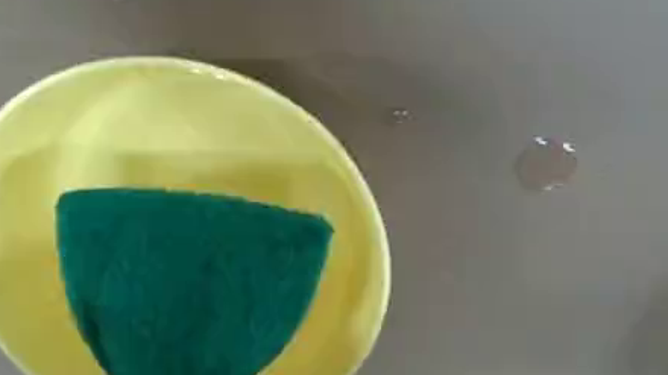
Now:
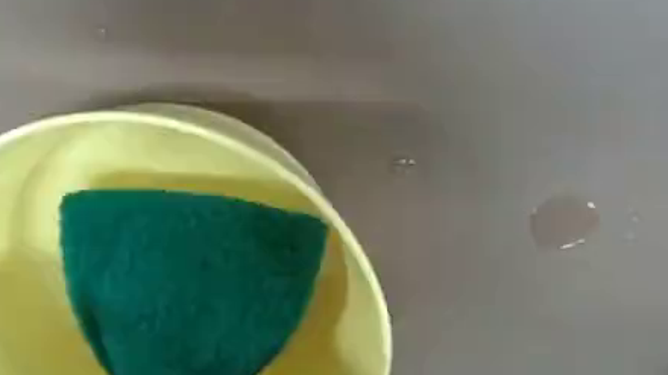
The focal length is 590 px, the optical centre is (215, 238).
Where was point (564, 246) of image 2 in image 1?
[545, 188]
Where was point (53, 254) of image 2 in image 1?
hidden
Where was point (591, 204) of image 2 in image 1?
[568, 147]
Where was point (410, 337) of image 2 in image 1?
[409, 282]
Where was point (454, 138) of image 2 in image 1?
[444, 92]
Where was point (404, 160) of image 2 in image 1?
[400, 113]
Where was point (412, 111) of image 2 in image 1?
[405, 67]
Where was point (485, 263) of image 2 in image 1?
[475, 208]
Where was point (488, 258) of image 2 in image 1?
[478, 203]
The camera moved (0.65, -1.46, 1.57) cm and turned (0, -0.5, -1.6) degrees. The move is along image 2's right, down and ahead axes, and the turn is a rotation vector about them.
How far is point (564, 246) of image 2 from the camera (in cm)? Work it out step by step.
In image 1: (545, 188)
Lens distortion: small
With the camera's turn undone = (545, 188) rotated by (0, 0.5, 1.6) degrees = (553, 197)
Parallax in y = 197 − 246 = -49 px
Pixels from centre = 197 − 238 = -41 px
Depth = (focal length × move down − pixels from centre × move ahead) ÷ parallax = (590 × (-1.46) − (-41) × 1.57) ÷ (-49) = (-861.4 − (-64.37)) ÷ (-49) = -797.03 ÷ (-49) = 16.3 cm
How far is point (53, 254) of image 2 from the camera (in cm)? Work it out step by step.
In image 1: hidden, so can't triangulate
Estimated depth ≈ 18.1 cm
